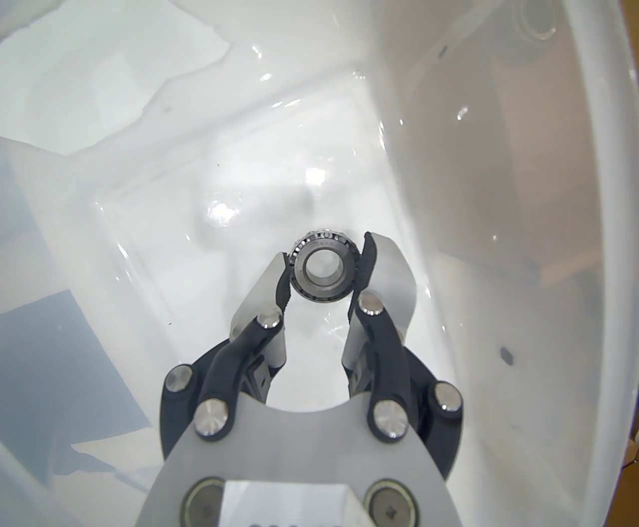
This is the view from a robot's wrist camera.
Checking pixel x=405, y=184 against pixel x=361, y=458, the farther from the camera turns out to be pixel x=405, y=184.
From where the picture was taken, pixel x=508, y=148 is about 6.5 centimetres away.
Pixel x=283, y=107 lies at roughly 12.4 centimetres from the camera.
